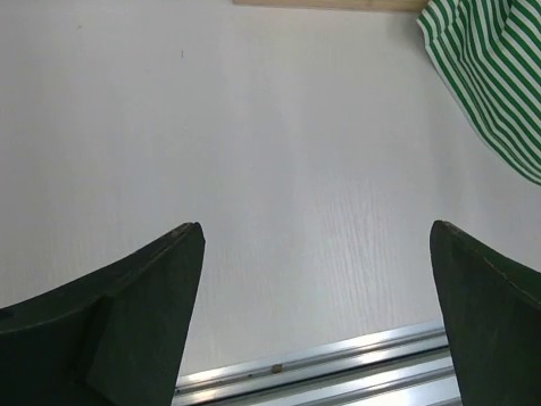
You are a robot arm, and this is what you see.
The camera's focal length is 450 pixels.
[request] Find the distance between pixel (x=108, y=172) and the camera.
a) 38 cm
b) 25 cm
[reply] a
[request] Based on this photo, what's the distance between pixel (x=441, y=58) and pixel (x=349, y=397)?
a) 34 cm
b) 17 cm
[reply] a
[request] Let me know the depth of pixel (x=65, y=378).
a) 5 cm
b) 8 cm
[reply] b
[request] Depth to pixel (x=142, y=68), please.
a) 150 cm
b) 96 cm
c) 61 cm
d) 39 cm
[reply] d
[request] Tell me the distance from the viewpoint to pixel (x=342, y=328).
a) 41 cm
b) 67 cm
[reply] a
[request] Tell me the distance from the viewpoint to pixel (x=441, y=58).
a) 20 cm
b) 43 cm
c) 93 cm
d) 9 cm
[reply] b
[request] pixel (x=349, y=397) further than 60 cm from cam
a) No
b) Yes
[reply] a
[request] For this image, determine the depth of pixel (x=468, y=126).
a) 44 cm
b) 93 cm
[reply] a
